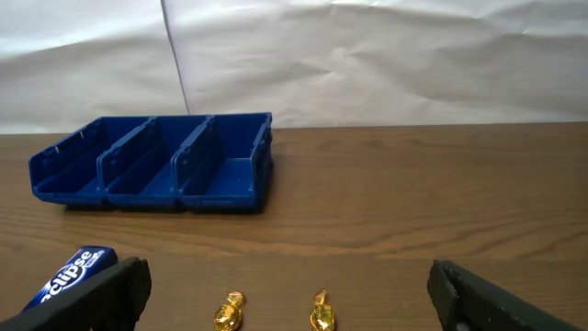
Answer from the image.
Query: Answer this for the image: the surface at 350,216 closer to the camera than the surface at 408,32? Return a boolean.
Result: True
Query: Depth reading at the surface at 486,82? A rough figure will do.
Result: Roughly 21 inches from the viewpoint.
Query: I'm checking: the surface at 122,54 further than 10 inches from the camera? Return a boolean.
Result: True
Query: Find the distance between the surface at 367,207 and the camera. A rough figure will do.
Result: About 15 inches from the camera.
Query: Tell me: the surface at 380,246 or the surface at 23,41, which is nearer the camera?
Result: The surface at 380,246 sits closer.
